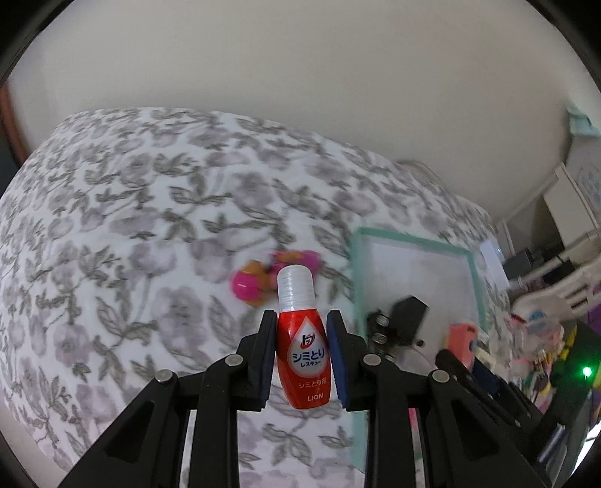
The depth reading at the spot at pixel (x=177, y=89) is 34.8 cm.
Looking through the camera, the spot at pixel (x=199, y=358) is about 20.2 cm away.
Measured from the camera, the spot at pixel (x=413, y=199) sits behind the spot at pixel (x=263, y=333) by 27.9 cm.
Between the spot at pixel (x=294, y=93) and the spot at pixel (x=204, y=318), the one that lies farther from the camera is the spot at pixel (x=294, y=93).
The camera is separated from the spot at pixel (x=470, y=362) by 15.7 cm.
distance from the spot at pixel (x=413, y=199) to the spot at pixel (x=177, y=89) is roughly 54.2 cm
